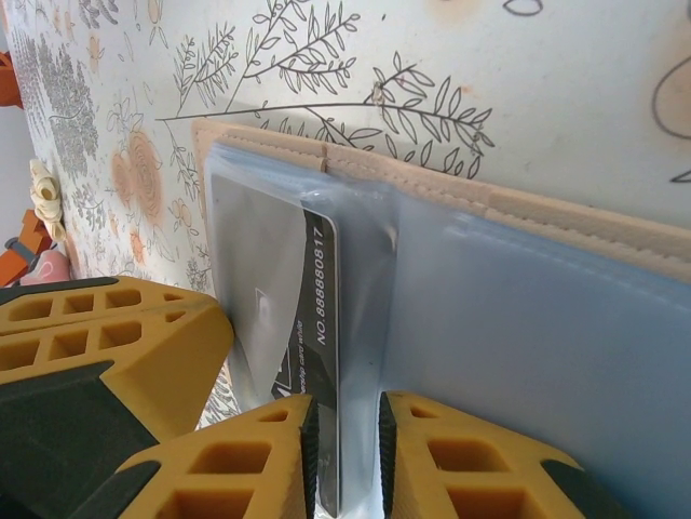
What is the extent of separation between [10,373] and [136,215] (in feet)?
0.495

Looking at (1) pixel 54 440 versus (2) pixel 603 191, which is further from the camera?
(1) pixel 54 440

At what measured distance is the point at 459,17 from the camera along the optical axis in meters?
0.070

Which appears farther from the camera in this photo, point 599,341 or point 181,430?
point 181,430

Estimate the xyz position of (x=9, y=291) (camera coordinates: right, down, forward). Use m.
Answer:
(-0.103, 0.010, 0.129)

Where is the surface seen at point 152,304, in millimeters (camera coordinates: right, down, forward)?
(-58, 14, 127)

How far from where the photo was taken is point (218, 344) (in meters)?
0.129

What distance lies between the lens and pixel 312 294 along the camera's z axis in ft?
0.307

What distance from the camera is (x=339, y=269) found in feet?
0.281

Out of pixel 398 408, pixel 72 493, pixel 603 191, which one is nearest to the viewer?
pixel 603 191

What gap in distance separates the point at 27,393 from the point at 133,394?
0.021m

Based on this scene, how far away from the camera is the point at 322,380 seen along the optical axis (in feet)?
0.325

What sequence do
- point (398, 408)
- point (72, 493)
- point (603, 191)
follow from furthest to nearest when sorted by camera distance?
point (72, 493)
point (398, 408)
point (603, 191)

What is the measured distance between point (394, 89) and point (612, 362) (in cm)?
6.1

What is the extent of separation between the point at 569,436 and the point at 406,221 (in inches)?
1.88

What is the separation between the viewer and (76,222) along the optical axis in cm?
37.7

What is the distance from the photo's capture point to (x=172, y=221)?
19.4 centimetres

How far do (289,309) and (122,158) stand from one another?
0.178 m

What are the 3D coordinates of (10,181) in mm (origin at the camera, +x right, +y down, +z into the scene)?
(-417, -96, 523)

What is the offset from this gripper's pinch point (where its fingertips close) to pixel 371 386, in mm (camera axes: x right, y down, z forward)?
(5, -4, 6)

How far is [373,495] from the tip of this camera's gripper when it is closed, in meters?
0.036

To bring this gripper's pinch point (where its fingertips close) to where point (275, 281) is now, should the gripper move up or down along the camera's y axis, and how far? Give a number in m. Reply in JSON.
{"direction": "up", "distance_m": 0.029}

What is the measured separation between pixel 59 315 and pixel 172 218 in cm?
8.2

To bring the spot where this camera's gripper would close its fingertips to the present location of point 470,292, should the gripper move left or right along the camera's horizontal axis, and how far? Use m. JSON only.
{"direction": "right", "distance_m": 0.022}

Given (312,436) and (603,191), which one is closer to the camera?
(603,191)

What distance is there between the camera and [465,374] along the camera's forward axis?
8.3cm

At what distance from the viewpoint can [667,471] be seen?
0.061m
